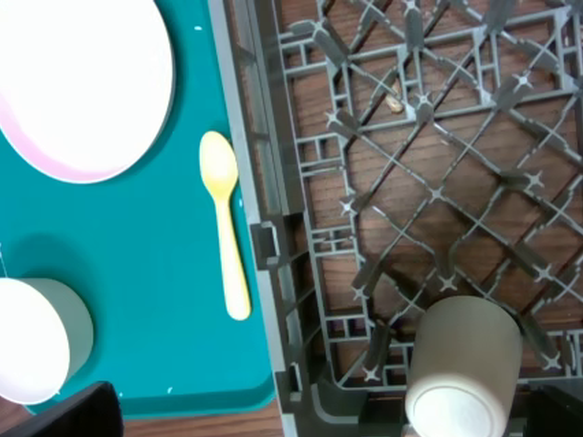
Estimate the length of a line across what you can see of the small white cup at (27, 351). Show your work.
Physical span ≈ 11.8 cm
Edges: (27, 278), (27, 404)
Span in pixels = 404 − 278 = 126 px
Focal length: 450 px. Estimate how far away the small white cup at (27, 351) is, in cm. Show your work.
Distance = focal length × physical span / span in pixels = 450 × 11.8 / 126 = 42.1 cm
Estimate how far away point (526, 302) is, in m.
0.329
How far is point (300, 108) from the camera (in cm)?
34.4
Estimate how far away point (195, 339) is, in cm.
40.9
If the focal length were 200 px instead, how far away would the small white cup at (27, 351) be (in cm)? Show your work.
Distance = focal length × physical span / span in pixels = 200 × 11.8 / 126 = 18.7 cm
